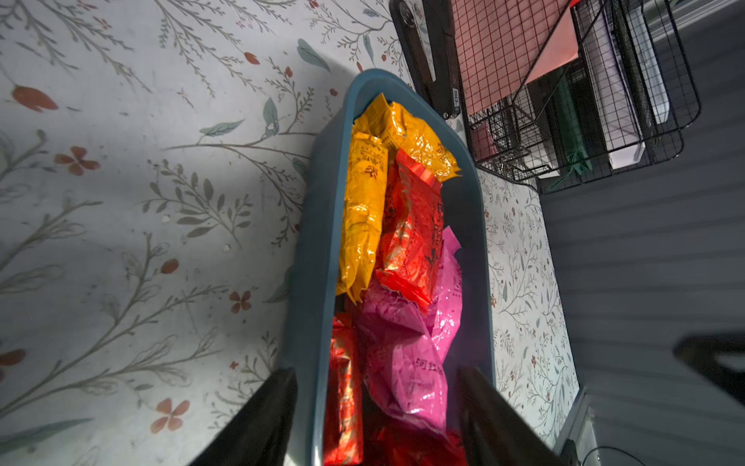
The gap between the jaw tips and the pink bag near x=443, y=314 is about 3.9 inches.
You point straight at the red bag near x=409, y=248 after moving 0.9 inches to the right and 0.4 inches up.
The separation between the fingertips and the orange-yellow bag near x=366, y=169 measures 4.0 inches.
